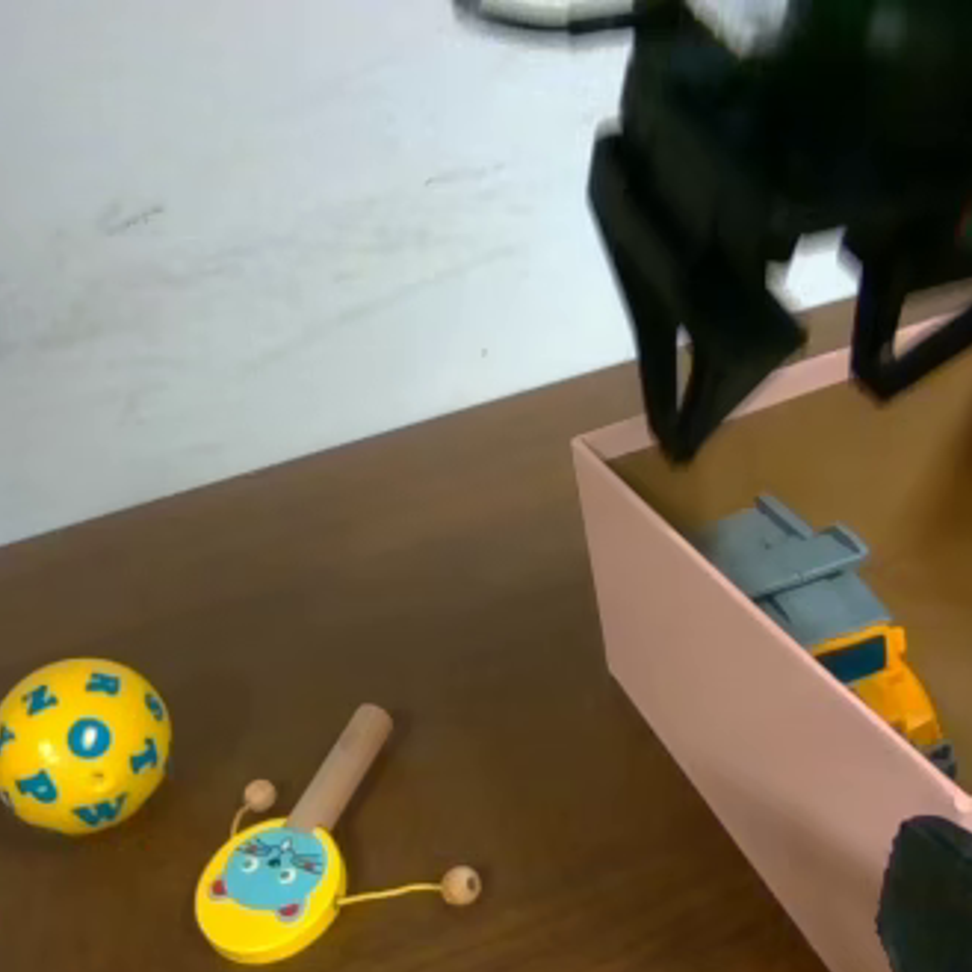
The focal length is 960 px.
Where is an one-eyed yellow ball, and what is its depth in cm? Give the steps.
Pixel: (84, 722)
Endpoints: (13, 810), (142, 681)
Span in the image = √((142 − 13)² + (810 − 681)²) = 182 px
Physical span ≈ 6.1 cm
Distance from the camera = focal length × physical span ÷ span in the image = 960 × 6.1 ÷ 182 = 32.2 cm
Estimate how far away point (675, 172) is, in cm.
20.2
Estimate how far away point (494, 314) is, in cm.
60.9
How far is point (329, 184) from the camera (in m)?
0.556
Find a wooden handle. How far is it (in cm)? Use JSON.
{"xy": [347, 766], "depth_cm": 34.6}
